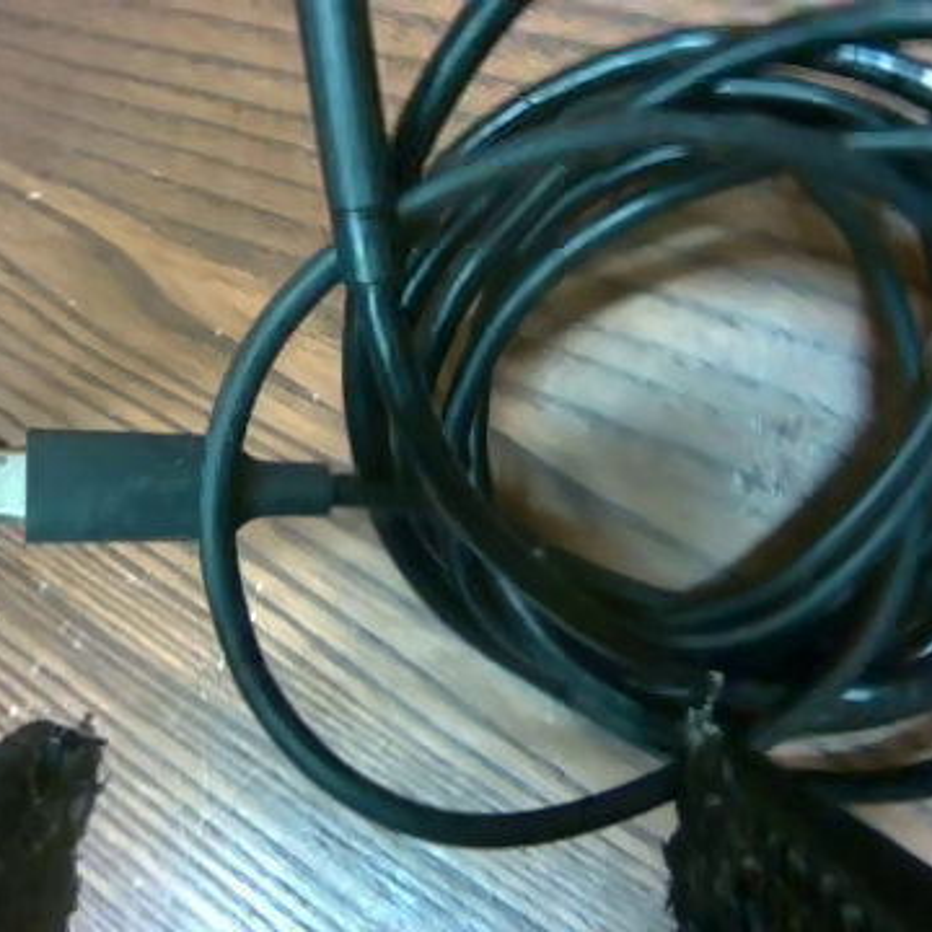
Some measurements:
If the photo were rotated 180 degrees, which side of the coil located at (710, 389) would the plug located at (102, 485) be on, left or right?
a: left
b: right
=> b: right
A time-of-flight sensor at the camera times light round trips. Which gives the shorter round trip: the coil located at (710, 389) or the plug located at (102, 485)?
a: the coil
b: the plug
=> b: the plug
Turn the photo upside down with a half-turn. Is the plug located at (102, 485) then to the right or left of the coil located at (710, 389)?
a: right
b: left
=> a: right
